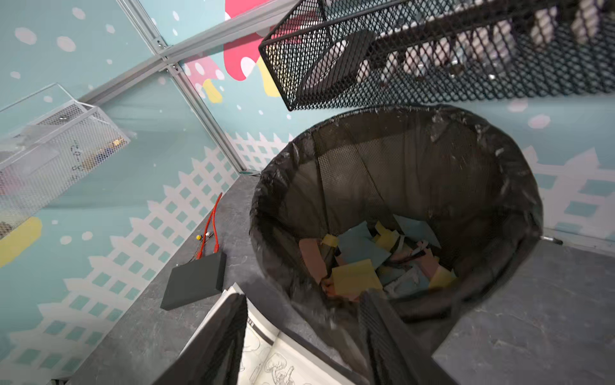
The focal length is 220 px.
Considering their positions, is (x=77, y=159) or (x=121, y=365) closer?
(x=77, y=159)

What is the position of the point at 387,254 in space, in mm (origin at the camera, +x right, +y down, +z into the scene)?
(161, 120, 410)

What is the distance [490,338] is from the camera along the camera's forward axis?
326 millimetres

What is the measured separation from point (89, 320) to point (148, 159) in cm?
43.1

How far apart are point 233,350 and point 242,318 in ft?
0.039

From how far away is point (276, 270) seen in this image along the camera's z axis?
19.0 cm

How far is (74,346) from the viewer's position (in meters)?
0.562

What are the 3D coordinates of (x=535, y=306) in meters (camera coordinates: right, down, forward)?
(0.359, 0.172, 0.332)

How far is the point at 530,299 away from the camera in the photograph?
339 millimetres

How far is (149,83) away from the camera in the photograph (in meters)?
0.607

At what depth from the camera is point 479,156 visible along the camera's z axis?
219 mm

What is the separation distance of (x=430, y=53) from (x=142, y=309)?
79.4 centimetres

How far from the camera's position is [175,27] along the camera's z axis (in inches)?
21.42

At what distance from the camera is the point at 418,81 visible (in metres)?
0.195

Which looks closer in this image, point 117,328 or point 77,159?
point 77,159

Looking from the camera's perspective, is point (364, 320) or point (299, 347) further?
point (299, 347)

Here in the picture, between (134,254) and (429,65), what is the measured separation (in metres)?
0.814

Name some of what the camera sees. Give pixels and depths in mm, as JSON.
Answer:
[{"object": "black-lined bin", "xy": [266, 200], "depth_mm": 280}]
